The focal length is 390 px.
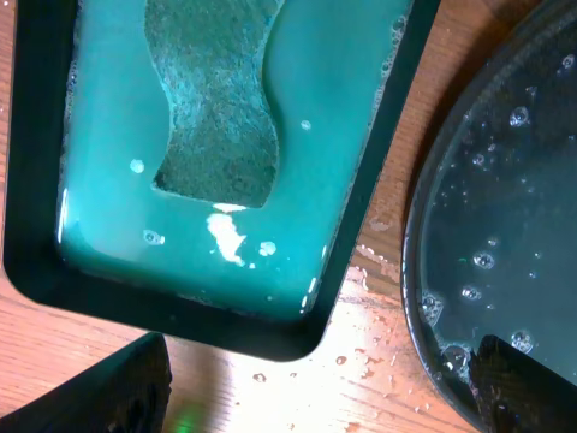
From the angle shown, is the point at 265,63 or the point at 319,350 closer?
the point at 265,63

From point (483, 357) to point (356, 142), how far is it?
16.0cm

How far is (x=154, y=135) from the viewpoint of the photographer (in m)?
0.23

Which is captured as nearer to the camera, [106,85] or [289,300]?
[106,85]

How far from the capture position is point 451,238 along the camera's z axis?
0.777ft

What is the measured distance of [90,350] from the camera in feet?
0.94

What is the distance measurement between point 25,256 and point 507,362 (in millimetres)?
258

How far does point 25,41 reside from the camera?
196mm

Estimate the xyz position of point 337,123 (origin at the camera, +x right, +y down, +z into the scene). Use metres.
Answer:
(0.029, -0.054, 0.226)

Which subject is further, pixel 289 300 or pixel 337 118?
pixel 289 300

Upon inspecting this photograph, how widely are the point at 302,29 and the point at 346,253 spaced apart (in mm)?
131

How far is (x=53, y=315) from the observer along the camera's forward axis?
27.9 cm

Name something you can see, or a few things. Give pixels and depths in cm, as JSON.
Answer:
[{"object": "sponge", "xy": [216, 108], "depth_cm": 22.2}, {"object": "green rectangular tray", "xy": [42, 265], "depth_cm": 25.2}]

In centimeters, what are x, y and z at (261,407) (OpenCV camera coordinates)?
(-2.0, 14.4, 29.6)

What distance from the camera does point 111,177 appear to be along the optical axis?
24.4 cm

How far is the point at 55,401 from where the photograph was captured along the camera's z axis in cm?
6.5

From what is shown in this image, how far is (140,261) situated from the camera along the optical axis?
0.857 ft

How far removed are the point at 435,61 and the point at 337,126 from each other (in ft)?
0.22
